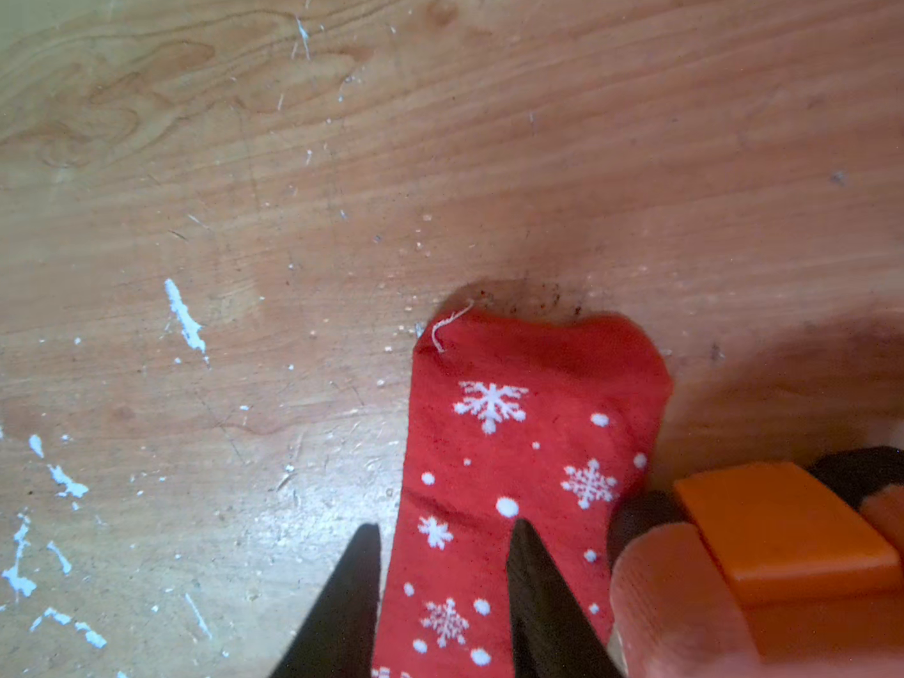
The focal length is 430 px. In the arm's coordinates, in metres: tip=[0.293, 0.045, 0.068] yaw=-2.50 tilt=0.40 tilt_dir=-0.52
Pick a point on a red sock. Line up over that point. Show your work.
Red sock: at (533, 404)
Spot straight below the gripper: (472, 453)
Offset right in the picture ~ 0.020 m
Offset up in the picture ~ 0.016 m
Picture right, in the arm's axes = (cos(yaw), sin(yaw)) = (cos(-2.50), sin(-2.50)) = (-0.801, -0.598)
Picture up, in the arm's axes = (-sin(yaw), cos(yaw)) = (0.598, -0.801)
Move = offset right * picture right + offset up * picture up = 0.020 * (-0.801, -0.598) + 0.016 * (0.598, -0.801) = (-0.006, -0.025) m
Goal = tip + move = (0.293, 0.045) + (-0.006, -0.025) = (0.287, 0.020) m
Distance to move = sqrt((-0.006)**2 + (-0.025)**2) = 0.026 m
Lined up to begin with (within 0.02 m)? 0.026 >= 0.02, so no
